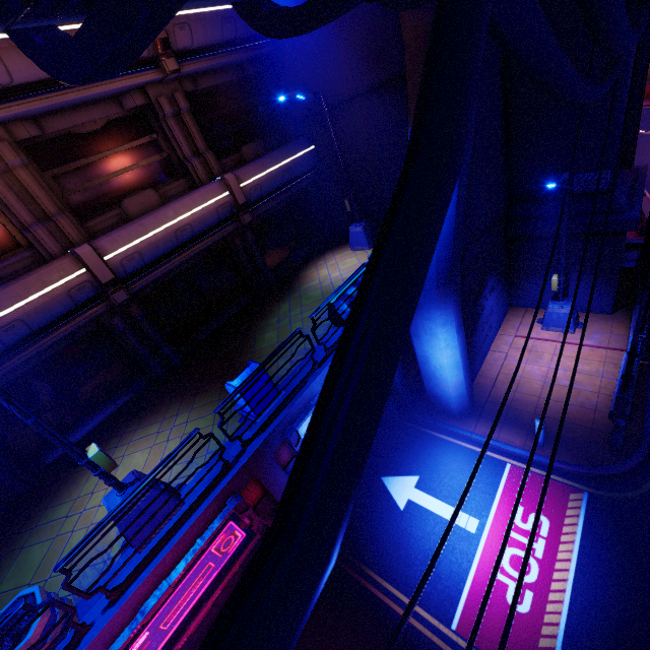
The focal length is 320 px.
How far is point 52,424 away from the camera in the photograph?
9.43 meters

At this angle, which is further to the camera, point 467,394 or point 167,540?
point 467,394

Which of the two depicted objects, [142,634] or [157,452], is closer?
[142,634]

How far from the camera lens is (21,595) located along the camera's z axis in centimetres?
538

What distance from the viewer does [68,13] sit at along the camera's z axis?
1215 mm

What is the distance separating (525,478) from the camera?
9.89 ft

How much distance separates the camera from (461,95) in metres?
0.70

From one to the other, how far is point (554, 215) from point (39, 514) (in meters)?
17.5

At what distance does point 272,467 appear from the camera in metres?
7.20

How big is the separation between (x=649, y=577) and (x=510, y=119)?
1265 centimetres

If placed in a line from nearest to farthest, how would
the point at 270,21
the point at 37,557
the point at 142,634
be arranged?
the point at 270,21 → the point at 142,634 → the point at 37,557

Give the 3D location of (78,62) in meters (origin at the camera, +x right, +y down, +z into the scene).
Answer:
(-1.06, -1.13, 1.40)

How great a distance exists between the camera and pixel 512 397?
10867 millimetres

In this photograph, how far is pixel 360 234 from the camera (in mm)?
13703

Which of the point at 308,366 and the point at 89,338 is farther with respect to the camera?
the point at 89,338

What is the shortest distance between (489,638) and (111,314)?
40.7ft

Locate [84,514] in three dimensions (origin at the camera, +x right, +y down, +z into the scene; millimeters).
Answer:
(-5517, 4351, 7465)

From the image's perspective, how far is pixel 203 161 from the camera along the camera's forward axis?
1119 centimetres

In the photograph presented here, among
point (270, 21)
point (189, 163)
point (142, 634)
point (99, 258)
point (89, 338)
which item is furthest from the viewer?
point (189, 163)

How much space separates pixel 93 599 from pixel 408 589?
673 centimetres

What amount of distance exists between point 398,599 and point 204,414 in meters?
6.65

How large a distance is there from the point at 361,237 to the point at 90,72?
12878 millimetres

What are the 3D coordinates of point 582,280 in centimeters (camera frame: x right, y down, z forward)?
(952, -163, 1202)
